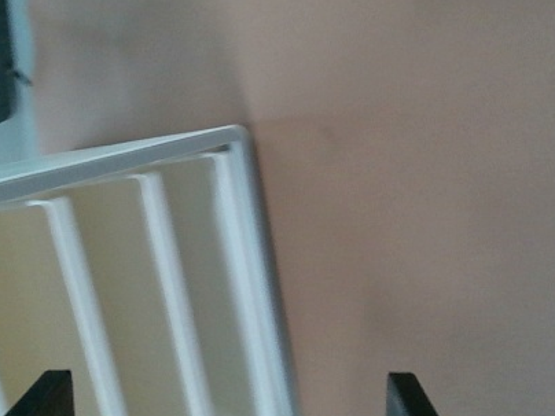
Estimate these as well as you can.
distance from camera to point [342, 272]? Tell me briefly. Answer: The z-distance from the camera to point [342, 272] is 15.0 inches.
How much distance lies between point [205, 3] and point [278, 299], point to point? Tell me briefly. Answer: distance from point [205, 3] to point [278, 299] is roughly 9.6 inches
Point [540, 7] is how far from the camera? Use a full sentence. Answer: Relative to the camera, point [540, 7] sits at a depth of 9.8 inches.
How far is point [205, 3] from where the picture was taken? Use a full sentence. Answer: In this image, the depth of point [205, 3] is roughly 16.2 inches.
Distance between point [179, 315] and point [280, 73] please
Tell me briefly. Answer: The 3D distance between point [179, 315] and point [280, 73] comes to 7.3 inches.
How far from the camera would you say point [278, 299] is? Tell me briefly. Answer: Point [278, 299] is at a depth of 17.4 inches.
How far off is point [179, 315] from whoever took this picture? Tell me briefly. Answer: The camera's distance to point [179, 315] comes out to 15.0 inches.
